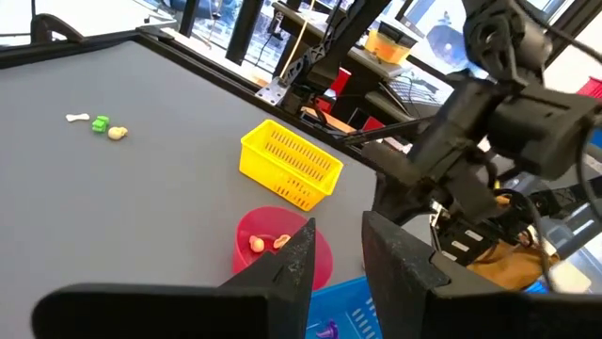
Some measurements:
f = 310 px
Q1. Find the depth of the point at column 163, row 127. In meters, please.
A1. That's 0.473 meters.

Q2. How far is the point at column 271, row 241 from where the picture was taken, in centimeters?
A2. 39.3 centimeters, roughly.

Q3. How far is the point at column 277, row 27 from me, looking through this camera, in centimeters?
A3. 108.3 centimeters.

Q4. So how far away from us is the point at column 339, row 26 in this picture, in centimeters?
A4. Somewhere near 55.9 centimeters.

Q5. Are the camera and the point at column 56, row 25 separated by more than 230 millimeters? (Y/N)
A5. Y

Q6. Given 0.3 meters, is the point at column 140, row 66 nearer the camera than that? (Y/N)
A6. N

